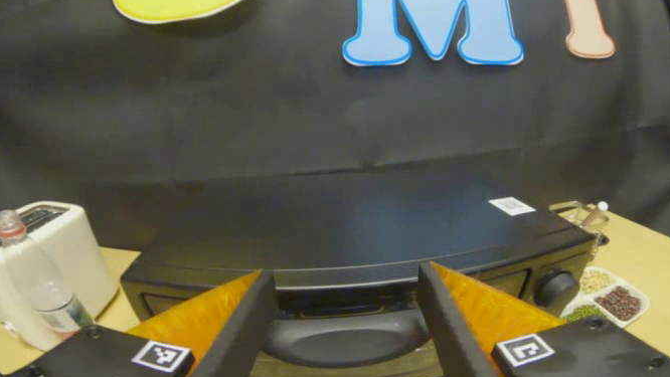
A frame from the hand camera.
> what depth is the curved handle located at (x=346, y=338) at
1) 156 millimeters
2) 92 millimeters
1)
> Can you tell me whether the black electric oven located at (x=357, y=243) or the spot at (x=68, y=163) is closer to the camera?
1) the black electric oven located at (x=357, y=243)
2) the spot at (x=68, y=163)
1)
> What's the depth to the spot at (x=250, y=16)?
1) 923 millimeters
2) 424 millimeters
2)
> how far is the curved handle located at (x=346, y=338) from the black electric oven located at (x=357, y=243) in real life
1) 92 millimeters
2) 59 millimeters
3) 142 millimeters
1)
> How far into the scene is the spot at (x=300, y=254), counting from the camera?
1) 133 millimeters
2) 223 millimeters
2)
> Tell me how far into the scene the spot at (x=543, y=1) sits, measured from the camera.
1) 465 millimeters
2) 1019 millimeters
1)
